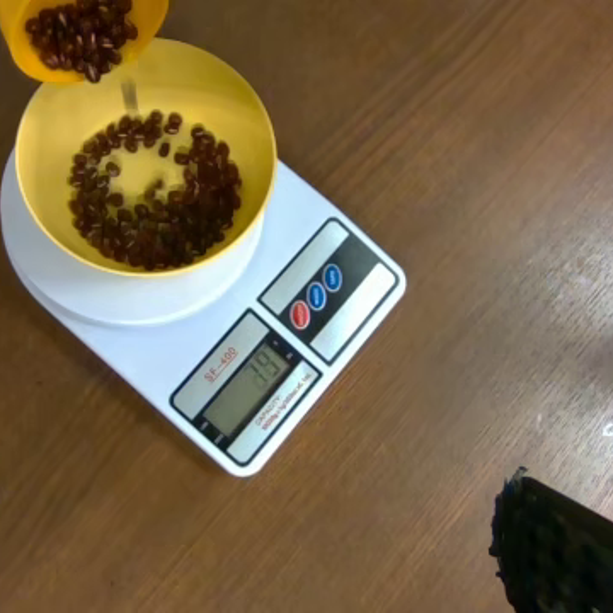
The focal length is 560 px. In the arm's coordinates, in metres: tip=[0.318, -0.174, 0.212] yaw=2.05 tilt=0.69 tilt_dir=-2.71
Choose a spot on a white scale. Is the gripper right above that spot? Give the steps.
White scale: pixel (230, 339)
Where the gripper would land: (229, 457)
Gap right in the image ≈ 0.000 m
Gap up in the image ≈ 0.062 m
Image right, in the arm's axes = (cos(yaw), sin(yaw)) = (cos(2.05), sin(2.05)) = (-0.461, 0.887)
Image up, in the arm's axes = (-sin(yaw), cos(yaw)) = (-0.887, -0.461)
Move = gap right * image right + gap up * image up = 0.000 * (-0.461, 0.887) + 0.062 * (-0.887, -0.461) = (-0.055, -0.029) m
New position = tip + move = (0.318, -0.174) + (-0.055, -0.029) = (0.263, -0.203) m
Distance to move = sqrt((-0.055)^2 + (-0.029)^2) = 0.062 m
Lined up (within 0.02 m)? 0.062 >= 0.02, so no
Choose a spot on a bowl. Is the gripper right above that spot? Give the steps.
Bowl: pixel (191, 85)
Where the gripper would land: (229, 457)
Gap right in the image ≈ -0.023 m
Gap up in the image ≈ 0.189 m
Image right, in the arm's axes = (cos(yaw), sin(yaw)) = (cos(2.05), sin(2.05)) = (-0.461, 0.887)
Image up, in the arm's axes = (-sin(yaw), cos(yaw)) = (-0.887, -0.461)
Move = gap right * image right + gap up * image up = -0.023 * (-0.461, 0.887) + 0.189 * (-0.887, -0.461) = (-0.157, -0.108) m
New position = tip + move = (0.318, -0.174) + (-0.157, -0.108) = (0.161, -0.282) m
Distance to move = sqrt((-0.157)^2 + (-0.108)^2) = 0.191 m
Lined up (within 0.02 m)? 0.191 >= 0.02, so no
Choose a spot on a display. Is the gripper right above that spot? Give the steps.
Display: pixel (249, 389)
Where the gripper would land: (229, 457)
Gap right in the image ≈ 0.010 m
Gap up in the image ≈ 0.037 m
Image right, in the arm's axes = (cos(yaw), sin(yaw)) = (cos(2.05), sin(2.05)) = (-0.461, 0.887)
Image up, in the arm's axes = (-sin(yaw), cos(yaw)) = (-0.887, -0.461)
Move = gap right * image right + gap up * image up = 0.010 * (-0.461, 0.887) + 0.037 * (-0.887, -0.461) = (-0.037, -0.008) m
New position = tip + move = (0.318, -0.174) + (-0.037, -0.008) = (0.281, -0.182) m
Distance to move = sqrt((-0.037)^2 + (-0.008)^2) = 0.038 m
Lined up (within 0.02 m)? 0.038 >= 0.02, so no
